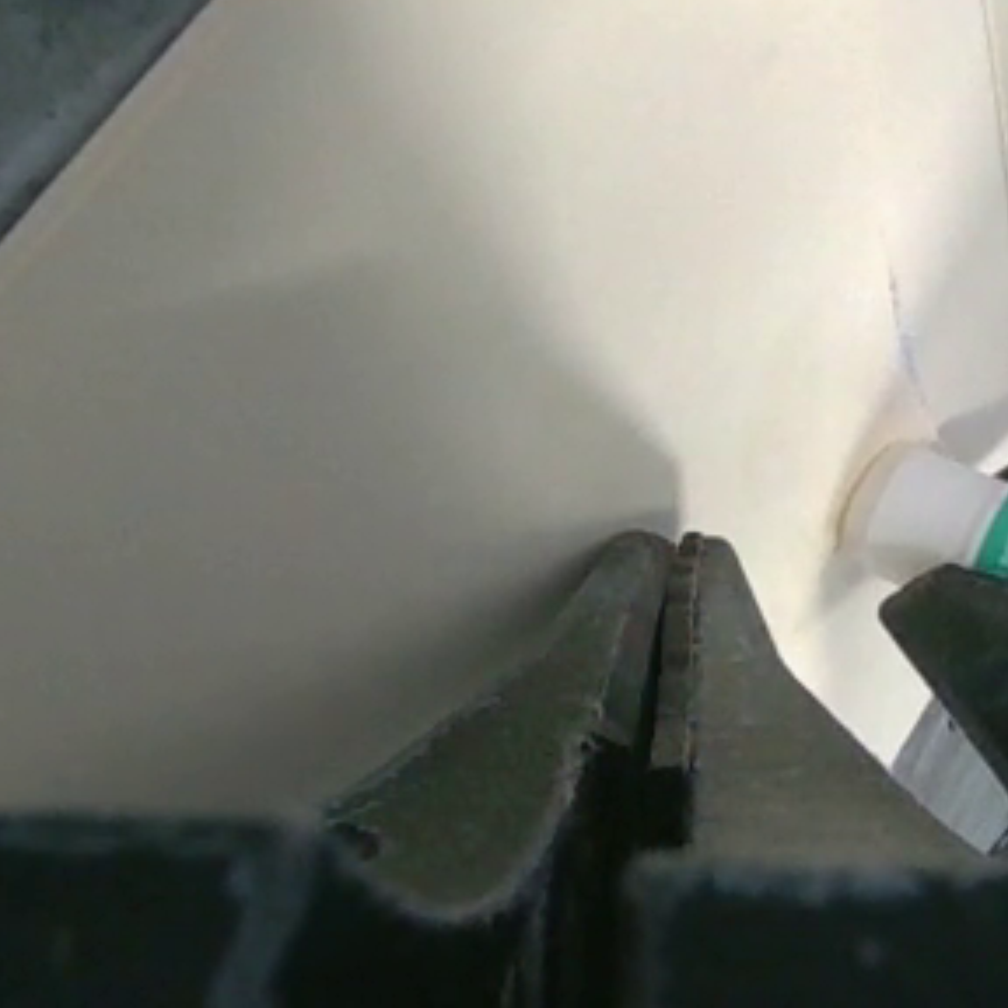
Query: Let me know the depth of the white cap at 925,502.
a. 0.099 m b. 0.054 m c. 0.185 m
Result: c
Query: Judging by the image, how wide do you think the white cap at 925,502 is?
Result: 0.016 m.
